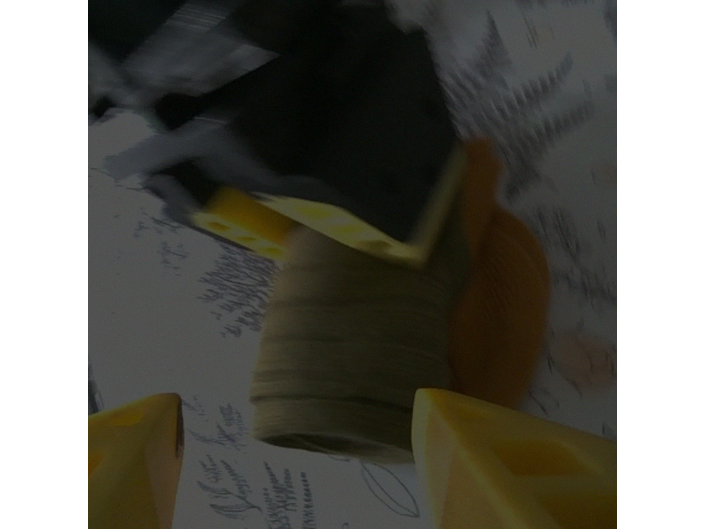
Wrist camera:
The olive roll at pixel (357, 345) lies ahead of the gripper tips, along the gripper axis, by 31 mm.
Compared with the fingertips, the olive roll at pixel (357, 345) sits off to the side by 16 mm to the right.
